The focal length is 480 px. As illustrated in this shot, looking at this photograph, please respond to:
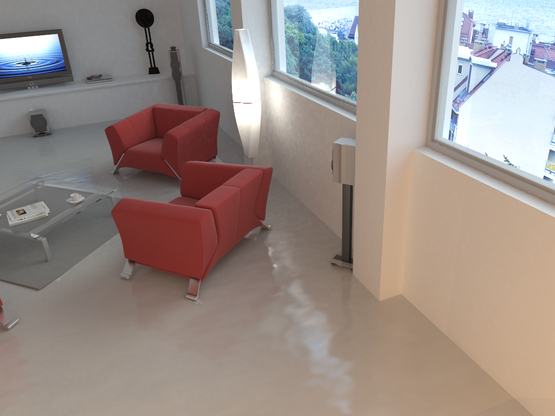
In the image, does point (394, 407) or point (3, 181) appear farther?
point (3, 181)

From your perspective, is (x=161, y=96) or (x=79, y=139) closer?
(x=79, y=139)

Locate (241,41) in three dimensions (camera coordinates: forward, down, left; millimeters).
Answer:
(4865, -1681, 359)

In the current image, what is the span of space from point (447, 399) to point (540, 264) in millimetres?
995

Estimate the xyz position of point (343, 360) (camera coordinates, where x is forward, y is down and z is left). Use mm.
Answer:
(3166, 1005, -434)

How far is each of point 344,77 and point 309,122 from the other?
0.68 meters

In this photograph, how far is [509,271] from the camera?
2647mm

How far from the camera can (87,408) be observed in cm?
292

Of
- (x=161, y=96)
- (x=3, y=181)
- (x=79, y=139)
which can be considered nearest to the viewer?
(x=3, y=181)

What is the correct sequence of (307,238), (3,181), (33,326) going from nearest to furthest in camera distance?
(33,326), (307,238), (3,181)

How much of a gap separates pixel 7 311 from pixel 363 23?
3336mm

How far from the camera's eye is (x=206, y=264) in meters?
3.83

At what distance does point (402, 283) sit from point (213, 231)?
1518mm

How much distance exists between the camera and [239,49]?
193 inches

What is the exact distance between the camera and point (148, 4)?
342 inches

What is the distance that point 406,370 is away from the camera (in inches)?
121

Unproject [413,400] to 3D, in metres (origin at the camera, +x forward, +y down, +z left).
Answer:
(2.85, 1.14, -0.81)

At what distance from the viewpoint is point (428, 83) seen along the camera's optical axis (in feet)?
10.0

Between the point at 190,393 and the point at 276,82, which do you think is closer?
the point at 190,393

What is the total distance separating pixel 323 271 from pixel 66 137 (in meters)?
5.64

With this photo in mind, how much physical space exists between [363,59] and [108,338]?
2648 mm

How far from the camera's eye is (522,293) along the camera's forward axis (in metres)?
2.59

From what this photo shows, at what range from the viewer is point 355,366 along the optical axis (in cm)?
311
